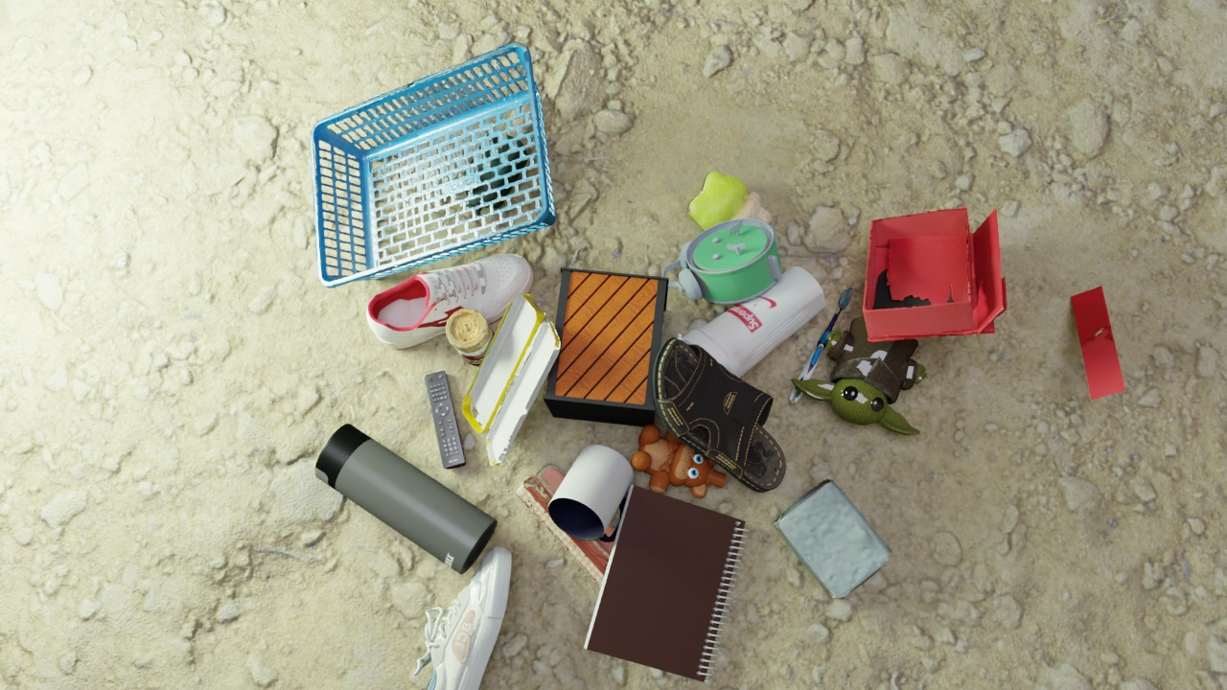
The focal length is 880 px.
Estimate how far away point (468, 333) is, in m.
1.17
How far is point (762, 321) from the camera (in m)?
1.15
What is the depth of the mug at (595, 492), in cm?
114.0
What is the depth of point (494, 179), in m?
1.24
